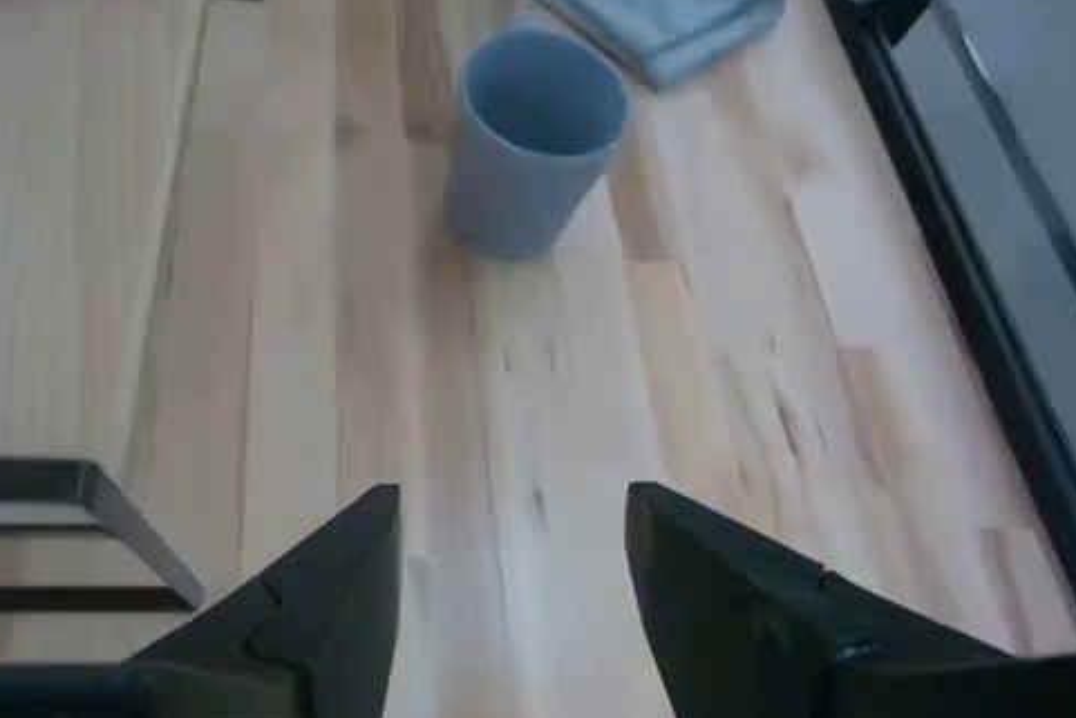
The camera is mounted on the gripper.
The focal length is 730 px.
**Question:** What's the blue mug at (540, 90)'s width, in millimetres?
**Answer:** 73 mm

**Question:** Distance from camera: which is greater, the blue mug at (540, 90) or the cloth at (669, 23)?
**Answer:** The cloth

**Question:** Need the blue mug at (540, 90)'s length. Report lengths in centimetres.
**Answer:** 12 cm

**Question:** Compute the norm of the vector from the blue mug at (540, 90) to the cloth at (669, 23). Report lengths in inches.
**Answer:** 8 in

